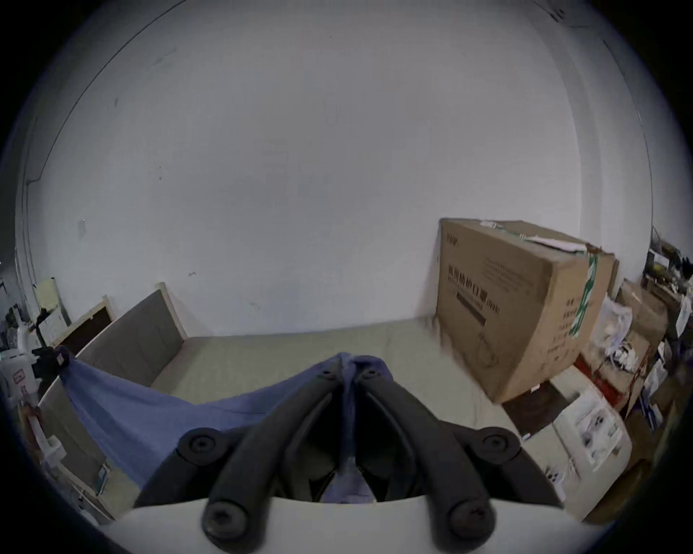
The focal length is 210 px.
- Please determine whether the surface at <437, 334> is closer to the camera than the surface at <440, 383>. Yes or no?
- No
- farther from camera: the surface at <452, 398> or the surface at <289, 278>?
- The surface at <289, 278>
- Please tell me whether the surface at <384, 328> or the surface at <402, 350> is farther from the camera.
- The surface at <384, 328>
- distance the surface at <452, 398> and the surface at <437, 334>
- 359 millimetres
